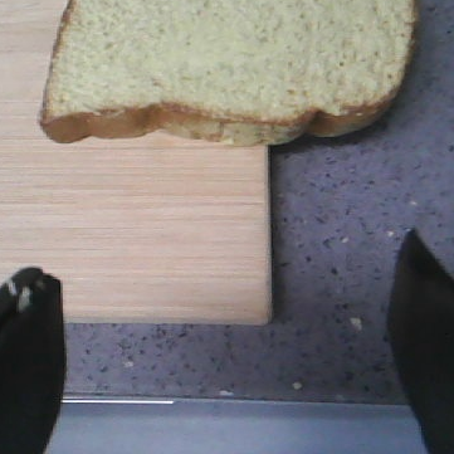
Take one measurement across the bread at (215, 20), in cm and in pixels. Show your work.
Actual size ~ 13.9 cm
Opposite edges: (64, 17), (416, 24)
Size in the image = sqrt((416 - 64)**2 + (24 - 17)**2) = 352 px
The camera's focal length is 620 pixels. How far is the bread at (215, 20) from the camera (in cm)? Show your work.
Depth = focal length * actual size / size in the image = 620 * 13.9 / 352 = 24.5 cm
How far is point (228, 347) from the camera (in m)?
0.223
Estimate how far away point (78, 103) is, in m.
0.235
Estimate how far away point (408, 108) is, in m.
0.257
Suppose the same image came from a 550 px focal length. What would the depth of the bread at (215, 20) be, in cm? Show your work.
Depth = focal length * actual size / size in the image = 550 * 13.9 / 352 = 21.7 cm
